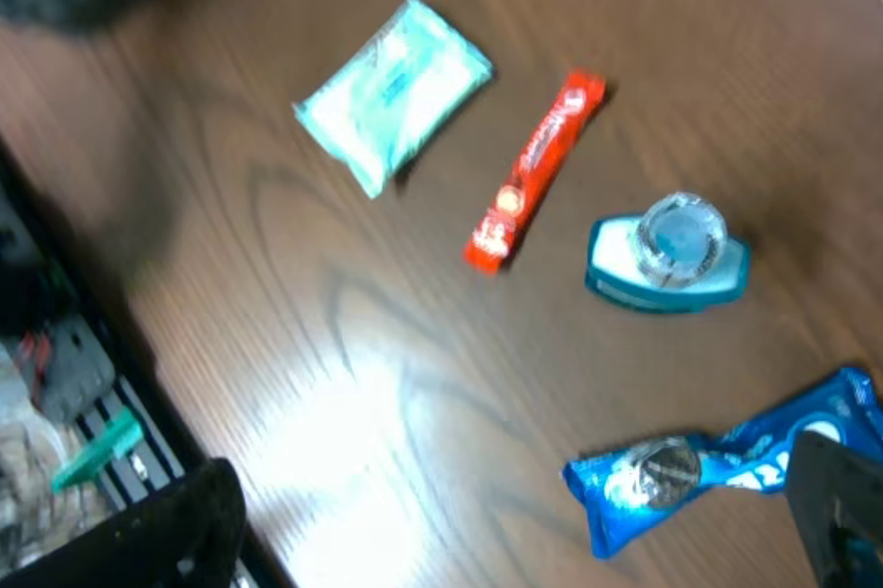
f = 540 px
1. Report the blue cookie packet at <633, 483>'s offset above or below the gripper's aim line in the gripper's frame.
Down: 16.6 cm.
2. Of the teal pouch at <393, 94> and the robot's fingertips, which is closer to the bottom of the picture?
The robot's fingertips.
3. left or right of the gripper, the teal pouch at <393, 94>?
Left.
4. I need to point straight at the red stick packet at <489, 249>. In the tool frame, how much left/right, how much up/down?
Left: 0.7 cm, down: 5.7 cm.
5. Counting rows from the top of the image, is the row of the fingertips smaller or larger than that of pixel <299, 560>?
Smaller.
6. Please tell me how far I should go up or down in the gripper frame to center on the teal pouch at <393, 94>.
Up: 3.9 cm.
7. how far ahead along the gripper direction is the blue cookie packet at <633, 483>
17.4 cm.
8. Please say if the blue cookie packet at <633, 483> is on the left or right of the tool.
Right.
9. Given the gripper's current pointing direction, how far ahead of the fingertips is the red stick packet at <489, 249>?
27.8 cm.
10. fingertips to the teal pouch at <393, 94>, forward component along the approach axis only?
33.0 cm.
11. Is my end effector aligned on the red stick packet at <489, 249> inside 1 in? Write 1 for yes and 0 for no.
0
